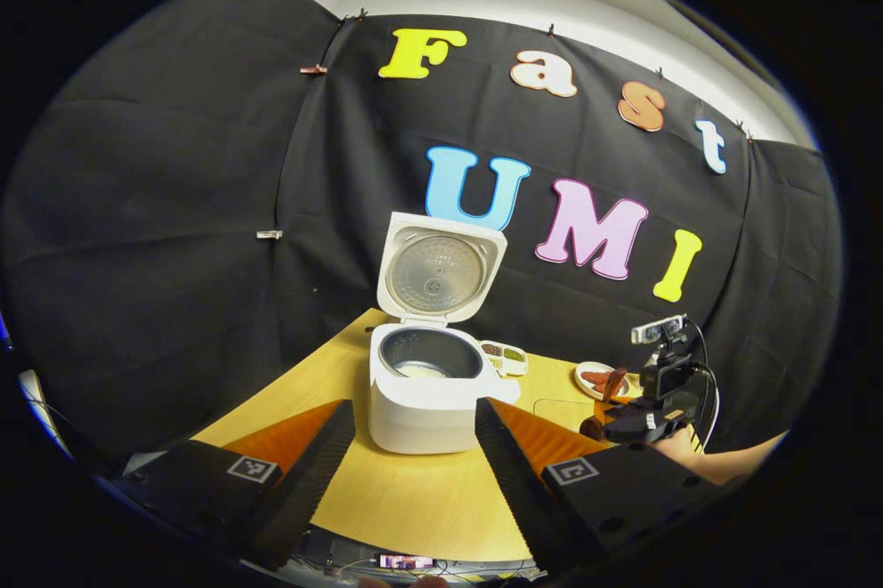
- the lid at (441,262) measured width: 23.7 cm
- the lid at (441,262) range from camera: 57.3 cm
